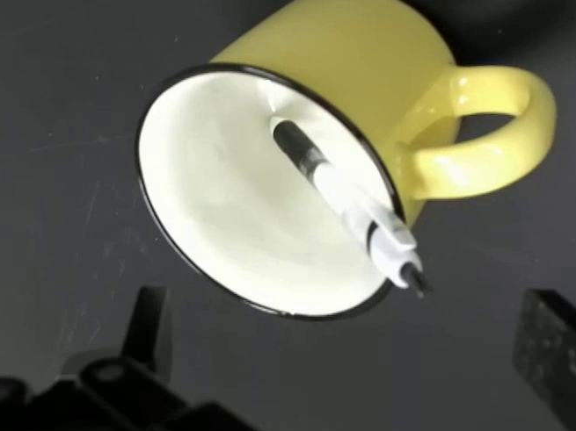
Would the spot at <186, 244> be farther from the viewpoint than the spot at <193, 29>?
Nope
Would the spot at <207, 249> be farther from the viewpoint than the spot at <560, 360>?
Yep
What's the depth of the spot at <443, 118> in this frame?
211 mm, roughly.
What is the distance between the camera and the spot at <419, 25>?
Depth: 224 mm.
